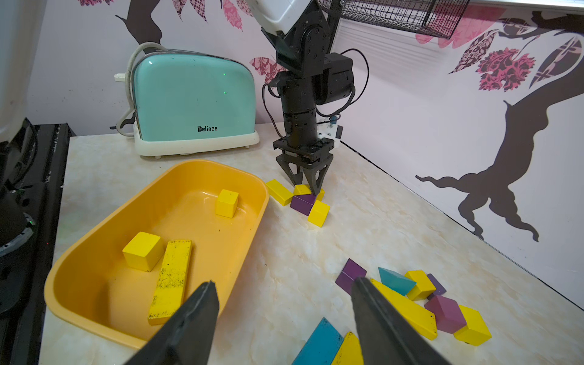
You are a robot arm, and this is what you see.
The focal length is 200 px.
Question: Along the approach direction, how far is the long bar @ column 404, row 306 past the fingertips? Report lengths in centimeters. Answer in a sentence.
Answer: The remaining forward travel before the fingers are even with the long bar @ column 404, row 306 is 11.8 cm.

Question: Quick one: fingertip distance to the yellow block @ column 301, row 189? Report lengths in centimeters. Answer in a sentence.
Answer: The distance separating the yellow block @ column 301, row 189 from the fingertips is 32.5 cm.

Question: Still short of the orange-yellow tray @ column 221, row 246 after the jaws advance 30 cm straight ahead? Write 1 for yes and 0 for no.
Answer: 0

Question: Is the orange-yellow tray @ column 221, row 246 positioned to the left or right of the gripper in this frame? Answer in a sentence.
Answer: To line up with the orange-yellow tray @ column 221, row 246, the gripper must shift left.

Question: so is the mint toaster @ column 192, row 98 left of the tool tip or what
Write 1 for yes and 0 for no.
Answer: 1

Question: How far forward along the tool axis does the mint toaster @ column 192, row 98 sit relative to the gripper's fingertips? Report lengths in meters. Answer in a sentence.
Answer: The along-axis distance from the fingertips to the mint toaster @ column 192, row 98 works out to 0.370 m.

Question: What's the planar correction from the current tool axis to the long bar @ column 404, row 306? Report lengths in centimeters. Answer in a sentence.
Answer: The sideways and vertical offset from the gripper's axis to the long bar @ column 404, row 306 is 16.6 cm right and 19.2 cm down.

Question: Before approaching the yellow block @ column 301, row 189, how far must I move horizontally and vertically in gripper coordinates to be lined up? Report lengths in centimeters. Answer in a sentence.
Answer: To center the yellow block @ column 301, row 189 on the tool axis, the gripper moves 3.2 cm right and 12.2 cm down.

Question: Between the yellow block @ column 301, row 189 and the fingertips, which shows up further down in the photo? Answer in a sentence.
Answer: In the photo, the fingertips appear further down.

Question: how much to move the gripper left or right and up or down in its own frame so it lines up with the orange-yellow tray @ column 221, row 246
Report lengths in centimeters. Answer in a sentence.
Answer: The alignment correction needed for the orange-yellow tray @ column 221, row 246 in the gripper's own frame is 9.6 cm left and 13.8 cm down.

